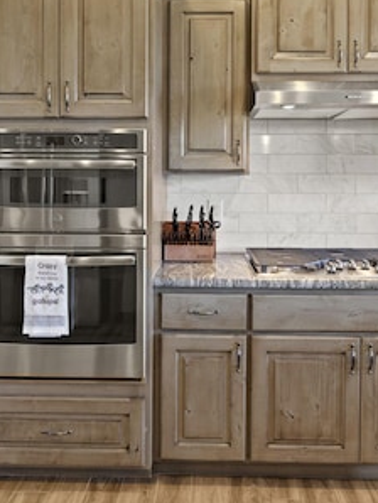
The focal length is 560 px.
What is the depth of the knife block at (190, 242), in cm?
280.7
